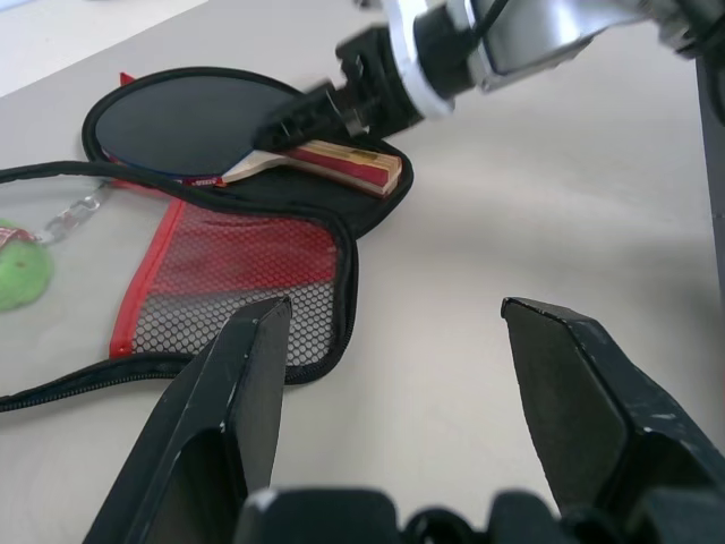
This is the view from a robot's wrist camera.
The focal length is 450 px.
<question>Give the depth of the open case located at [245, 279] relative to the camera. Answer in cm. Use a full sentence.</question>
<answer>The depth of the open case located at [245, 279] is 24.3cm.</answer>
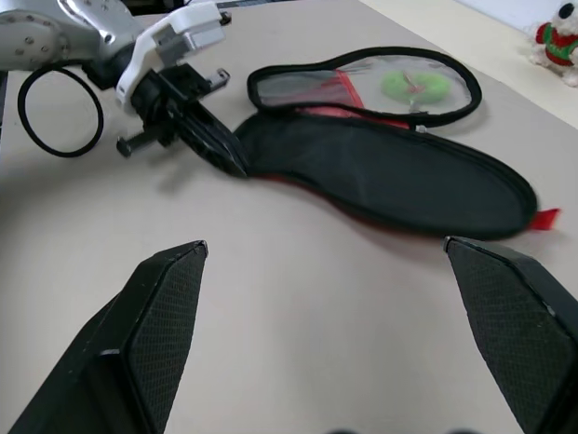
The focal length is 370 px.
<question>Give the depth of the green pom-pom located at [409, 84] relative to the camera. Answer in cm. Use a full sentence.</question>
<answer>The depth of the green pom-pom located at [409, 84] is 44.5cm.</answer>
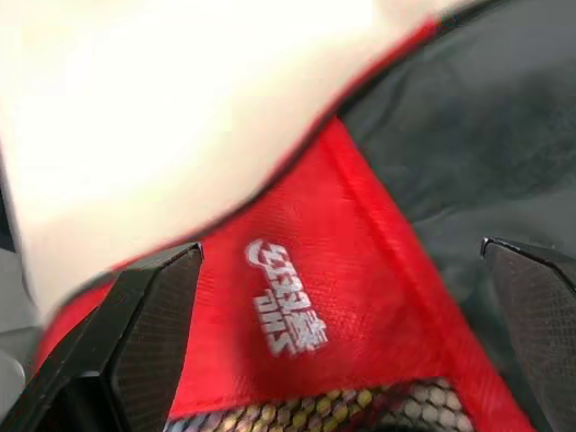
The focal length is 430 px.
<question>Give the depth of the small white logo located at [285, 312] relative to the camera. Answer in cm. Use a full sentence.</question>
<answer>The depth of the small white logo located at [285, 312] is 12.9cm.</answer>
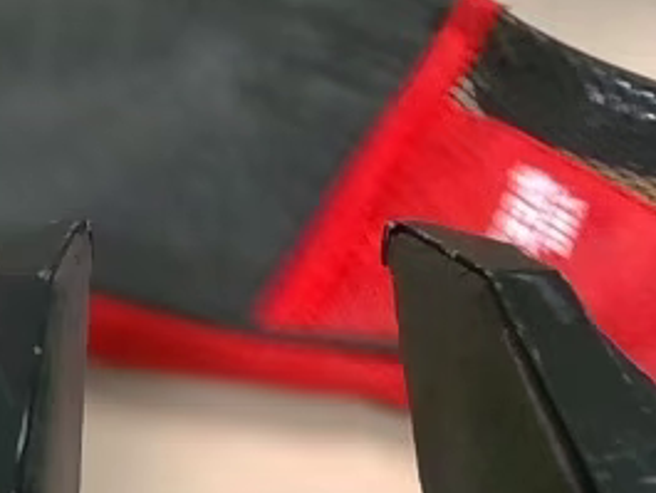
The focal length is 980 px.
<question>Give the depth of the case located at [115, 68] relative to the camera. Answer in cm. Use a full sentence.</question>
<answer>The depth of the case located at [115, 68] is 23.1cm.</answer>
